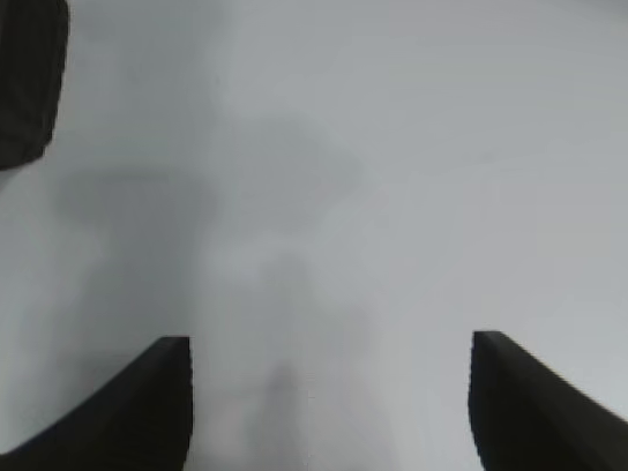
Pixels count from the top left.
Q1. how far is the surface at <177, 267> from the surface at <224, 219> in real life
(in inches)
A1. 1.4 inches.

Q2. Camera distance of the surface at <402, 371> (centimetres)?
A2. 29.0 centimetres.

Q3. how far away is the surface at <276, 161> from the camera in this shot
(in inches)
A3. 13.0 inches.

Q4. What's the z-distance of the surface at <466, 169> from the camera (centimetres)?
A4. 32.0 centimetres.

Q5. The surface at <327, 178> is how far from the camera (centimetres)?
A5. 32.5 centimetres.

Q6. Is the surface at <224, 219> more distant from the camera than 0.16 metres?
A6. Yes.

